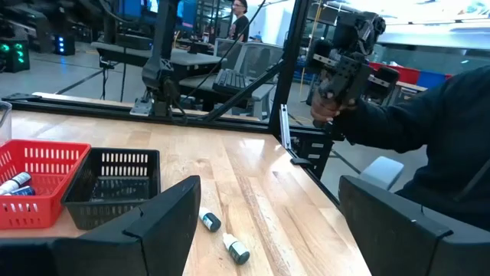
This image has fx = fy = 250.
Input: How far forward is the white cap @ (230, 240), measured from the fingertips along where the gripper points (metres)?
Output: 0.171 m
Input: alignment move for the white cap @ (230, 240) (metres)?
Output: 0.033 m left / 0.185 m down
Input: If you want to line up with the red basket @ (48, 159), is it a left or a right move?
Output: left
